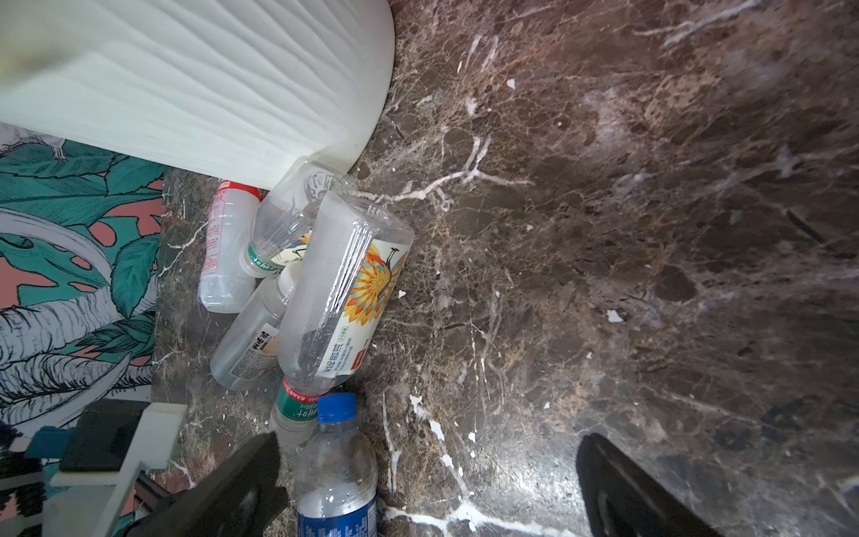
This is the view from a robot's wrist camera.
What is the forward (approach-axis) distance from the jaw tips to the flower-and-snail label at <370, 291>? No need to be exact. 12 centimeters more.
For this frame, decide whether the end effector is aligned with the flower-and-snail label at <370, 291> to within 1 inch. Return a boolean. False
